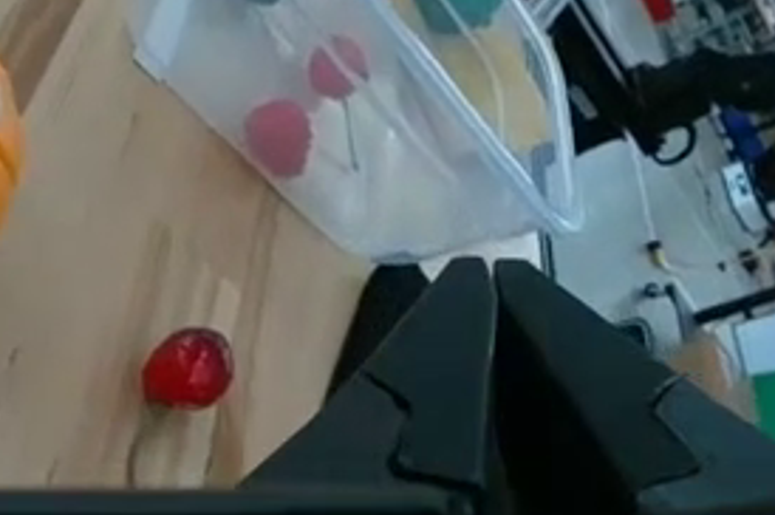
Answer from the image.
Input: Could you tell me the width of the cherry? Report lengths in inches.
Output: 0.9 in
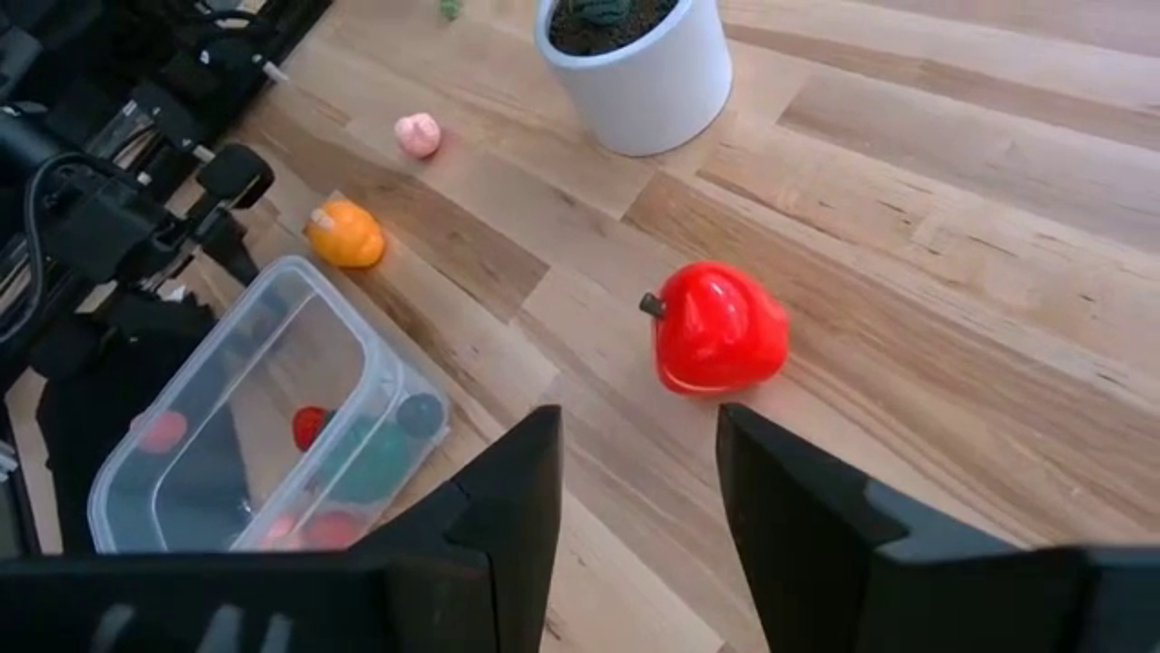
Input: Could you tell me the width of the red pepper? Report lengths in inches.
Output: 2.2 in
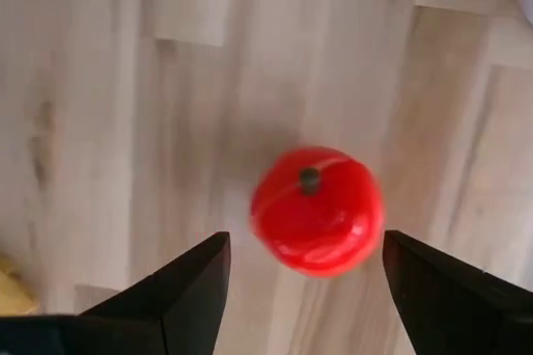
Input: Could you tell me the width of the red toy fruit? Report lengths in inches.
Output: 2.1 in
